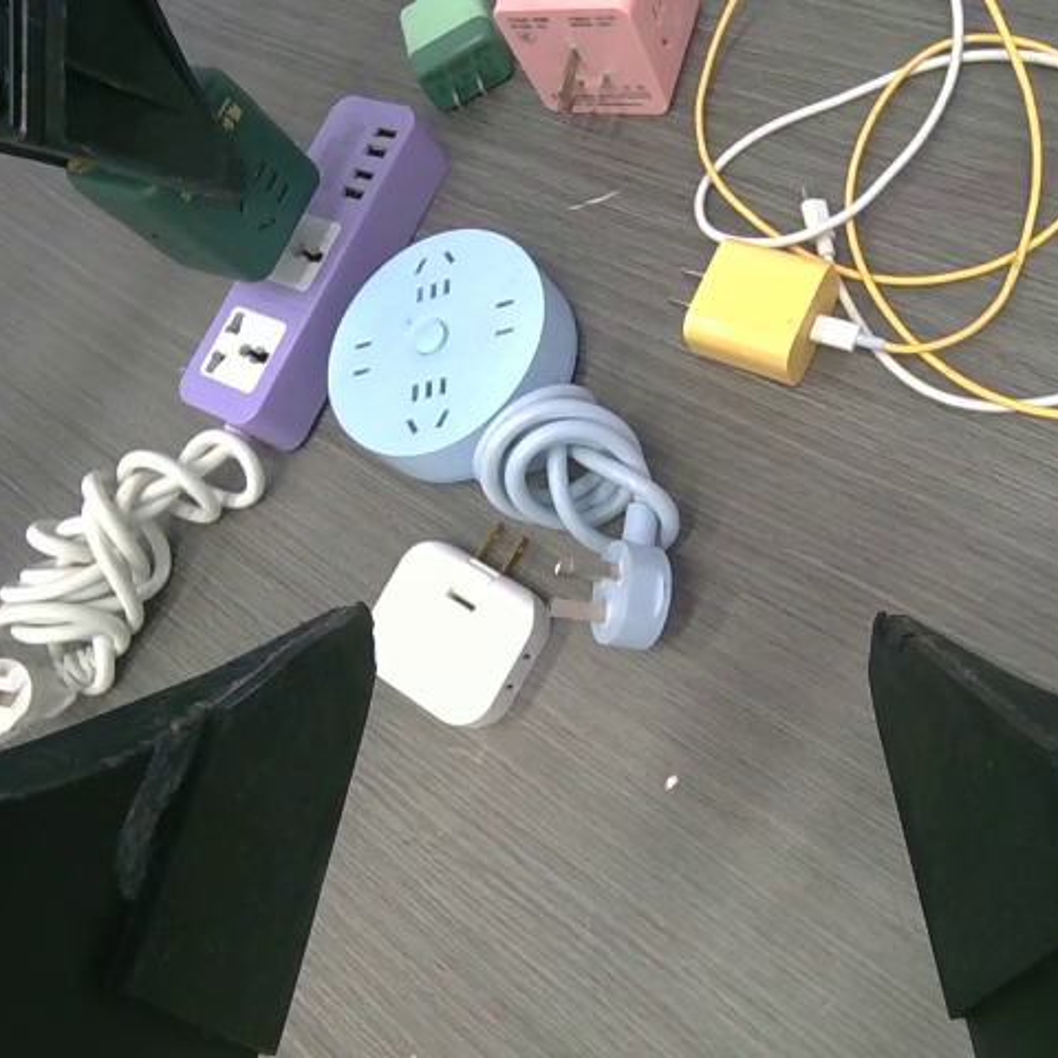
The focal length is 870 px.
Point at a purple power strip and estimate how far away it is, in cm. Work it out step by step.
Pixel: (258, 373)
Opposite edges: (235, 426), (403, 106)
Span in pixels = sqrt((403 - 235)**2 + (426 - 106)**2) = 361 px
Real span ~ 15.7 cm
Distance from the camera = focal length * real span / span in pixels = 870 * 15.7 / 361 = 37.8 cm
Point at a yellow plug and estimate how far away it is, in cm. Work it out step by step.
Pixel: (757, 303)
Opposite edges: (700, 286), (815, 325)
Span in pixels = sqrt((815 - 700)**2 + (325 - 286)**2) = 121 px
Real span ~ 4.3 cm
Distance from the camera = focal length * real span / span in pixels = 870 * 4.3 / 121 = 30.9 cm
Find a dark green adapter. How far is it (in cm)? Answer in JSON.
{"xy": [223, 236], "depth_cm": 31.9}
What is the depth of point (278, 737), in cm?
11.2
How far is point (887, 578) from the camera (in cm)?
29.1
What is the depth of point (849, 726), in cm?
28.3
